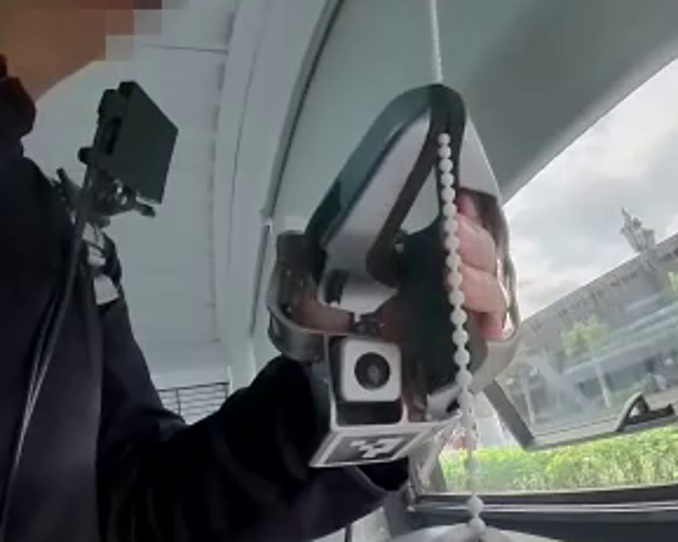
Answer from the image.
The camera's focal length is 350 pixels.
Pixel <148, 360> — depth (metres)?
Maybe 4.191 metres.
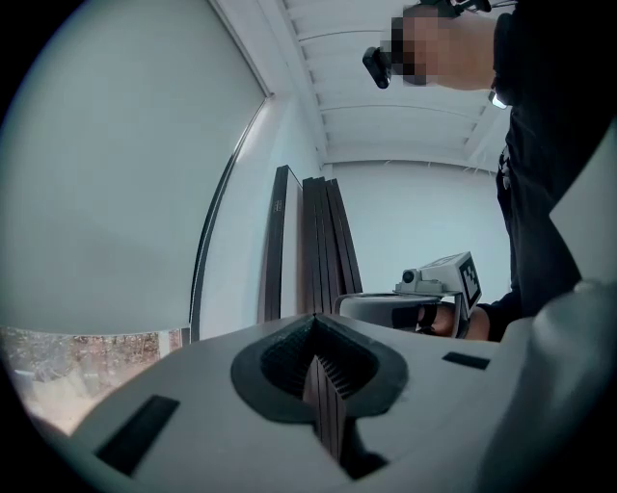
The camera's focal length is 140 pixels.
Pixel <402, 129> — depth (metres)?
Maybe 1.166 metres.
